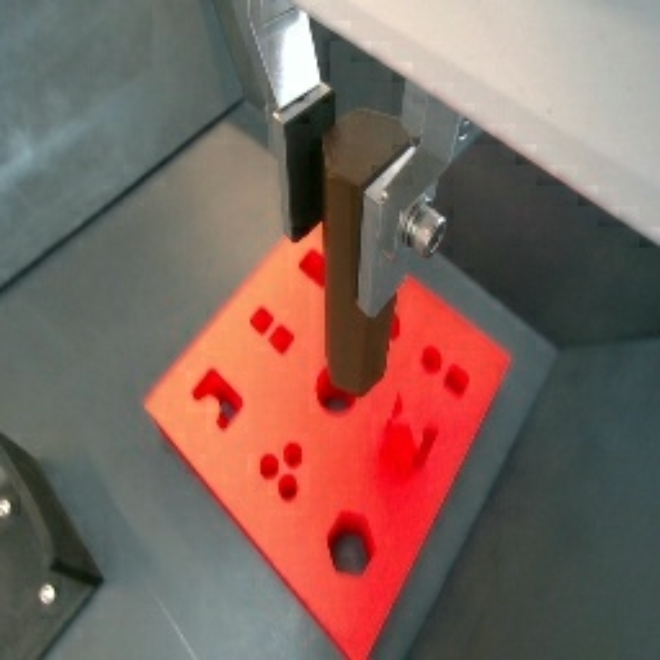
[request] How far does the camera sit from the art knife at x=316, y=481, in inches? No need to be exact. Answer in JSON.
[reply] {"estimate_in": null}
[request] Locate the board and estimate the distance from the camera (inches). Answer in JSON.
[reply] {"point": [248, 442], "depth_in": 13}
[request] From where this photo was taken, how far away is the spot at x=117, y=625, in inches? No need to be exact. Answer in JSON.
[reply] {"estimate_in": 13}
